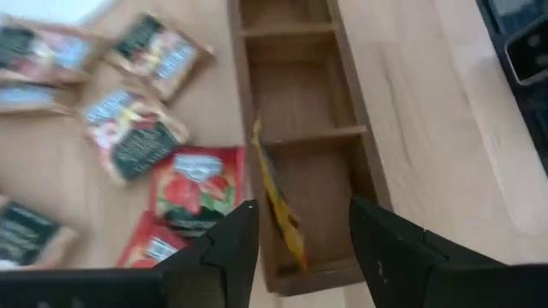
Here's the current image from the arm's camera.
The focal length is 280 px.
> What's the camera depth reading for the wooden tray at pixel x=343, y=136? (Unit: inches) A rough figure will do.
Around 7 inches.
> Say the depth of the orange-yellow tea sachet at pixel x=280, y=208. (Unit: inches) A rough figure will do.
6 inches.
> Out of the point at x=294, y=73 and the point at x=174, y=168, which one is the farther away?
The farther one is the point at x=294, y=73.
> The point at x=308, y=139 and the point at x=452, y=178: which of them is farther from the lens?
The point at x=452, y=178 is more distant.
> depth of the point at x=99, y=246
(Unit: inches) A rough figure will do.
Around 7 inches.
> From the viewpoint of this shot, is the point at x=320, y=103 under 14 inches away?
yes
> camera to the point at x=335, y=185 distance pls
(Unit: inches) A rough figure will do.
Its depth is about 8 inches.
